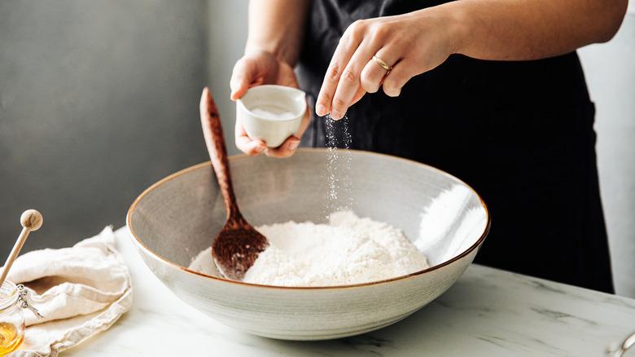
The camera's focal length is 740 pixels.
| the spoon handle at [218, 152] depth value | 84.4 centimetres |
| the spoon handle at [218, 152] physical width | 1.9 centimetres |
